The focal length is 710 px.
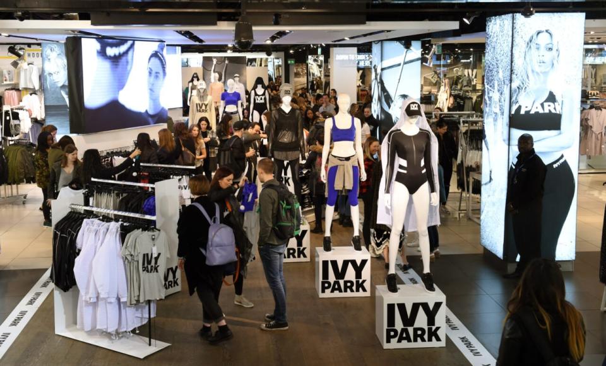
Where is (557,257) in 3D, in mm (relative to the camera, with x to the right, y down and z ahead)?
(3035, 897, 8469)

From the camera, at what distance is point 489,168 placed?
8633 millimetres

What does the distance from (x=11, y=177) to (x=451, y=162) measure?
307 inches

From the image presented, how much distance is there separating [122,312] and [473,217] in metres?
6.87

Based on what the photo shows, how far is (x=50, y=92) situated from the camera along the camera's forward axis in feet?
46.4

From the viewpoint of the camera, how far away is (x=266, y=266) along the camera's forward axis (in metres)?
6.36

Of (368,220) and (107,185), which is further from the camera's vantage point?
(368,220)

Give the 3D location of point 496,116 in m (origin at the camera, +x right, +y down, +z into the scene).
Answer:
(2.29, -0.78, 8.38)

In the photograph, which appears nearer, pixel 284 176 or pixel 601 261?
pixel 601 261

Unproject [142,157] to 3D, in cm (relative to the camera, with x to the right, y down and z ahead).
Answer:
(-211, -34, 932)

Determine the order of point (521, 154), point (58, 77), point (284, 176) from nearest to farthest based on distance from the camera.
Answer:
point (521, 154), point (284, 176), point (58, 77)

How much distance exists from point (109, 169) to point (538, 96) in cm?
487

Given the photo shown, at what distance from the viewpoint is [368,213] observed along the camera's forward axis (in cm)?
854

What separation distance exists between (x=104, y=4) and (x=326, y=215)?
4.64 m

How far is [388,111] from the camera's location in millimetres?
16641

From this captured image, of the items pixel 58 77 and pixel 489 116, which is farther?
pixel 58 77

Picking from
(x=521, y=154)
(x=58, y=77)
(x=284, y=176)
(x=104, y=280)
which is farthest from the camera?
(x=58, y=77)

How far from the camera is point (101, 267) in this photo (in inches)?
237

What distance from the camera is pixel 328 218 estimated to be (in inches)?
308

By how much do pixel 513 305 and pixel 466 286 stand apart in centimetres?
454

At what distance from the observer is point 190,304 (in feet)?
24.3

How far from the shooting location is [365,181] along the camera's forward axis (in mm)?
8531

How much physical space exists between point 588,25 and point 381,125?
5561mm
